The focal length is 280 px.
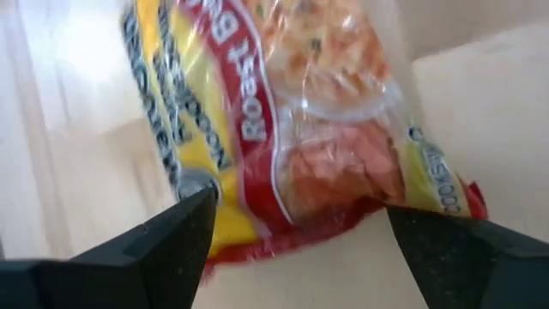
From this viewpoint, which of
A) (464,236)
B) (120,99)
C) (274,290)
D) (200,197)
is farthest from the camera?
(120,99)

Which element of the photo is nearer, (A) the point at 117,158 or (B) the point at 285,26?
(B) the point at 285,26

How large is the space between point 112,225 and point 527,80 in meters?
0.237

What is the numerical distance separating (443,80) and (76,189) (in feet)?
0.795

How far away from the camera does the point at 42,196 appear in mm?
225

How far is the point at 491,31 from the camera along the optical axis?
0.336 feet

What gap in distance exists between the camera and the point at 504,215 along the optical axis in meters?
0.105

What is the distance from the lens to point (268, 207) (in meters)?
0.097

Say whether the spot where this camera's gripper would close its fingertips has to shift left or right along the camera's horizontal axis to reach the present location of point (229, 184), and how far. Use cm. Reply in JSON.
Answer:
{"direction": "left", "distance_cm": 2.7}

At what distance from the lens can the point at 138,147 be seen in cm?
17.8

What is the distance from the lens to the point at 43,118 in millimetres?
218

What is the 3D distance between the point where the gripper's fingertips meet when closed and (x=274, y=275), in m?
0.058

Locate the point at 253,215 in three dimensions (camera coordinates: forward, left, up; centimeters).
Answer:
(10.0, 0.8, -2.2)

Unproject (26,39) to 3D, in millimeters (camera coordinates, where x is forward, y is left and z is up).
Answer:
(218, 196, 91)

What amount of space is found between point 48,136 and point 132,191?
0.099 metres

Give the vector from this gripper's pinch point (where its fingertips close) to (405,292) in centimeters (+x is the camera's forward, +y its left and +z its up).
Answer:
(1.1, -4.6, -4.1)

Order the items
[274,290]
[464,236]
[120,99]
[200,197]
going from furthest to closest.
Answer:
[120,99]
[274,290]
[200,197]
[464,236]

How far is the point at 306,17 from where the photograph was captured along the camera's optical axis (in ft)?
0.313

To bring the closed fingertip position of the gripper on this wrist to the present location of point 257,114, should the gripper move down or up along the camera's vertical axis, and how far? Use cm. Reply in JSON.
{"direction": "up", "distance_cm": 3.2}

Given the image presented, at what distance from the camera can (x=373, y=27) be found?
0.118 metres

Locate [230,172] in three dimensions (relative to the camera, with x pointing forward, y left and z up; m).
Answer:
(0.101, 0.016, -0.007)

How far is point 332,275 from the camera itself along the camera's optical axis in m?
0.133

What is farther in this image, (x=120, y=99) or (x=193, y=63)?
(x=120, y=99)

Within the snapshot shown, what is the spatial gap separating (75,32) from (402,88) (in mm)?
216

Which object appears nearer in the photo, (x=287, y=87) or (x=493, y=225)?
(x=493, y=225)

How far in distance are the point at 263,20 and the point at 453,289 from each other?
10.0cm

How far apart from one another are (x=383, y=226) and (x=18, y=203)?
0.296 m
